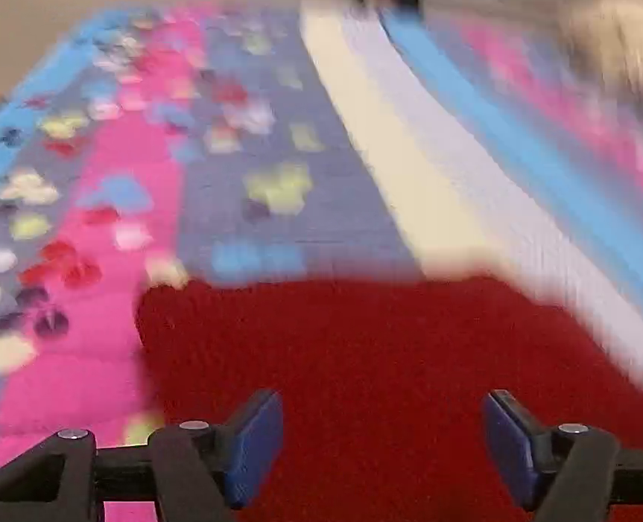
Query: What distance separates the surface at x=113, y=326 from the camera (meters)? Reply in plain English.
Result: Maybe 0.365 m.
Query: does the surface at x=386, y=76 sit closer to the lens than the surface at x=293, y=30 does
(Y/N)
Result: Y
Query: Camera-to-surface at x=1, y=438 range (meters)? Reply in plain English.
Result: Its depth is about 0.273 m.
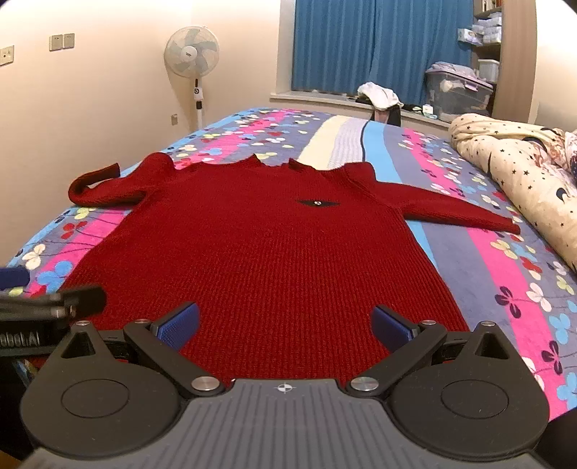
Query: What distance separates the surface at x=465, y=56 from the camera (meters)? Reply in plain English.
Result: Maybe 1.774 m.
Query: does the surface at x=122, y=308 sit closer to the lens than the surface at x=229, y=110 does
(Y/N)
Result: Y
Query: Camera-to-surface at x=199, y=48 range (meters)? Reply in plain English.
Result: Its depth is about 1.515 m.
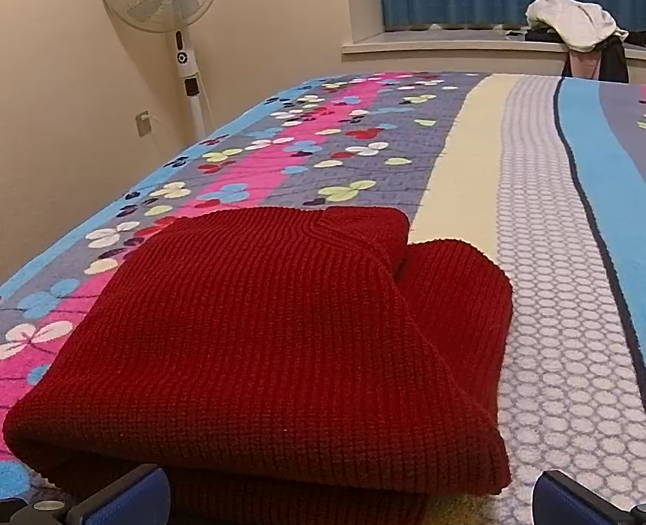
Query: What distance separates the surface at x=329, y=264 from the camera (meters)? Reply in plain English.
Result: Maybe 0.312 m.
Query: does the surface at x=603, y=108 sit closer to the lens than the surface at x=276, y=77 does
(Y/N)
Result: Y
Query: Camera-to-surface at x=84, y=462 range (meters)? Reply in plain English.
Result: Its depth is about 0.266 m.
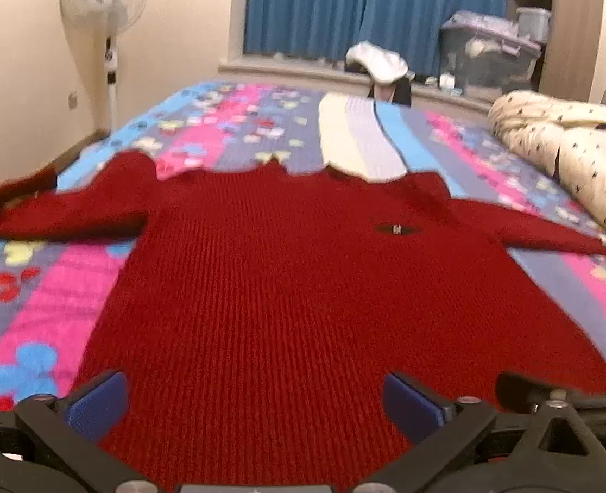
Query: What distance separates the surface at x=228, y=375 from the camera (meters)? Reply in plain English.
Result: Maybe 0.248 m.
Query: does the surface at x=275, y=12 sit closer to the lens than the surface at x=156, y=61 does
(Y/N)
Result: N
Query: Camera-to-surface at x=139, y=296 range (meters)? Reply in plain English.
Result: Its depth is about 0.301 m.
